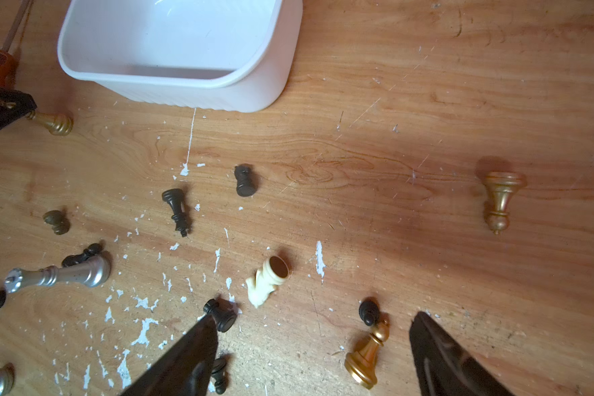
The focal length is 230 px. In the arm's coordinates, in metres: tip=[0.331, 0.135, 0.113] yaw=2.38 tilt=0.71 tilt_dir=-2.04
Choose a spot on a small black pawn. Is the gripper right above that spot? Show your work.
Small black pawn: at (368, 311)
Where the gripper would land: (345, 288)
Gap right in the image ~ 0.019 m
Gap up in the image ~ -0.014 m
Image right, in the arm's axes = (cos(yaw), sin(yaw)) = (cos(2.38), sin(2.38)) = (-0.724, 0.690)
Image up, in the arm's axes = (-sin(yaw), cos(yaw)) = (-0.690, -0.724)
Move = gap right * image right + gap up * image up = 0.019 * (-0.724, 0.690) + (-0.014) * (-0.690, -0.724) = (-0.004, 0.023) m
Target = tip + move = (0.331, 0.135) + (-0.004, 0.023) = (0.327, 0.158) m
Length of the move = sqrt((-0.004)**2 + 0.023**2) = 0.023 m
Lined up (within 0.02 m)? 0.023 >= 0.02, so no
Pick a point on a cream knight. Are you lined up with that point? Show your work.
Cream knight: at (267, 281)
Where the gripper would land: (345, 288)
Gap right in the image ~ -0.064 m
Gap up in the image ~ 0.004 m
Image right, in the arm's axes = (cos(yaw), sin(yaw)) = (cos(2.38), sin(2.38)) = (-0.724, 0.690)
Image up, in the arm's axes = (-sin(yaw), cos(yaw)) = (-0.690, -0.724)
Move = gap right * image right + gap up * image up = -0.064 * (-0.724, 0.690) + 0.004 * (-0.690, -0.724) = (0.044, -0.047) m
Target = tip + move = (0.331, 0.135) + (0.044, -0.047) = (0.375, 0.088) m
Length of the move = sqrt(0.044**2 + (-0.047)**2) = 0.064 m
Lined up (within 0.02 m)? 0.064 >= 0.02, so no
